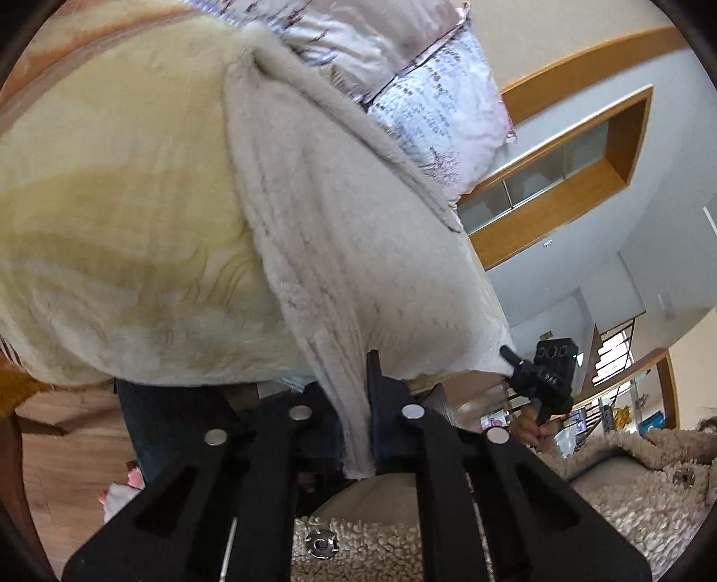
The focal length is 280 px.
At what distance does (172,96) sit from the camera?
0.086m

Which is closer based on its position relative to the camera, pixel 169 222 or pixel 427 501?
pixel 427 501

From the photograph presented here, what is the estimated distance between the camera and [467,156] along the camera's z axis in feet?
1.844

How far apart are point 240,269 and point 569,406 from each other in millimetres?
473

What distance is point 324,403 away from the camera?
0.286ft

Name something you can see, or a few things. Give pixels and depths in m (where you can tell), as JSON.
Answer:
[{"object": "lilac patterned quilt", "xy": [402, 76], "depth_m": 0.418}, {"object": "small light-grey fleecy garment", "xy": [340, 216]}, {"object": "cream-yellow blanket", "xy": [117, 216]}]

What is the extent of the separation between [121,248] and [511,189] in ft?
6.511

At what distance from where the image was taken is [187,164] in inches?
3.38

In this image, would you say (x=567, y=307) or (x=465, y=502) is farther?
(x=567, y=307)

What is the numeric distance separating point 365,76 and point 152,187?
44.5cm

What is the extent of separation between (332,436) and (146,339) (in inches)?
2.73

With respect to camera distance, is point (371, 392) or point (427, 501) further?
point (371, 392)

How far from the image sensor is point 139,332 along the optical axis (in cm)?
6.9

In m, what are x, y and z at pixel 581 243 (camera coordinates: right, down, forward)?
(2.409, -0.530, 2.190)

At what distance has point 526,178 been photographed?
146.4 centimetres

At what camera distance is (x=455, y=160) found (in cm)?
55.8

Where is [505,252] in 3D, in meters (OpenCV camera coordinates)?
(1.047, -0.286, 1.736)

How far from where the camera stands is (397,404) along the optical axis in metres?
0.086
